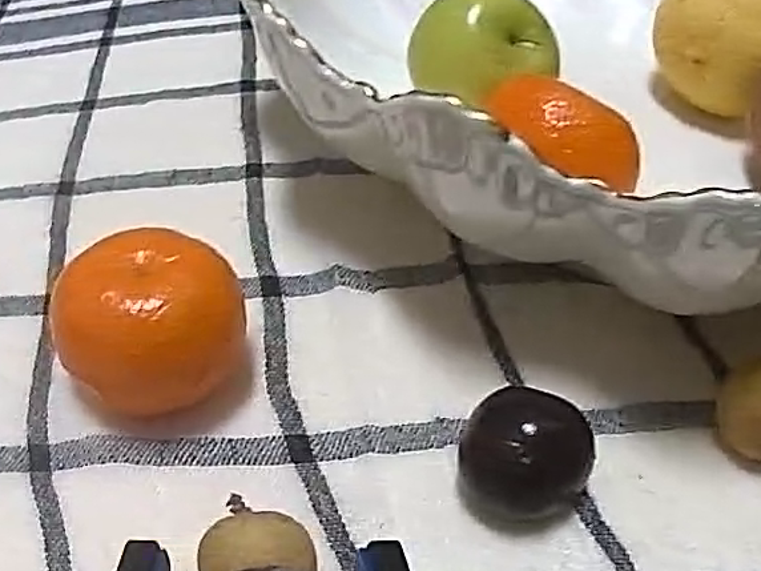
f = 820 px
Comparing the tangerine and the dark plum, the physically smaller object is the dark plum.
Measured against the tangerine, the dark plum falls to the right in the image.
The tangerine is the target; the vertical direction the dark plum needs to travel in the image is up.
